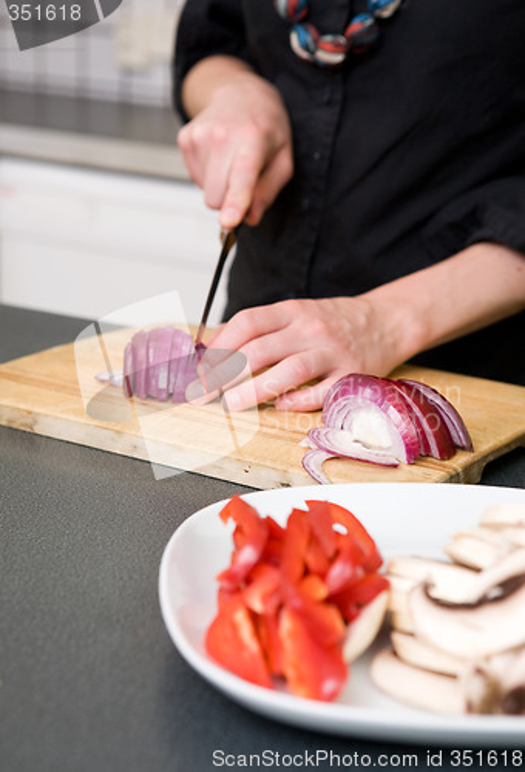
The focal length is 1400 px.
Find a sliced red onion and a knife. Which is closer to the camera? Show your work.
Sliced red onion: pixel (372, 416), depth: about 97.3 cm
Knife: pixel (215, 281), depth: about 111.7 cm
Comparison: 97.3 < 111.7
Closer: sliced red onion
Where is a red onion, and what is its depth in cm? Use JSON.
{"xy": [383, 423], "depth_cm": 96.7}
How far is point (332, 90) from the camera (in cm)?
124.0
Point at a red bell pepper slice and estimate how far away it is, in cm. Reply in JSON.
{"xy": [237, 643], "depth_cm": 68.0}
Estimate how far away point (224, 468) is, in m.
0.949
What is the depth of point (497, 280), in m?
1.153
